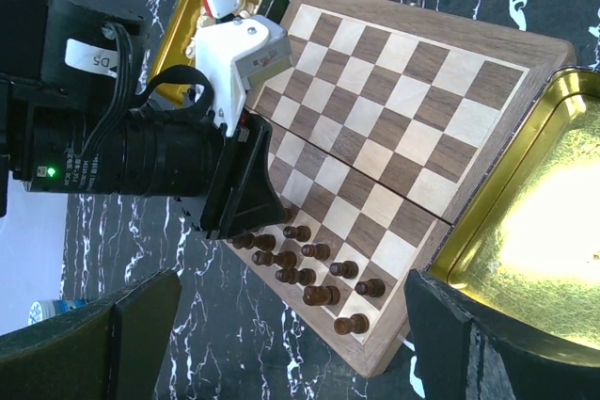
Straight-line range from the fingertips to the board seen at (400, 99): twenty-five centimetres.
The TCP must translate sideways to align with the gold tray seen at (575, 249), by nineteen centimetres right.
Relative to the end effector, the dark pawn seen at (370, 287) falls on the right.
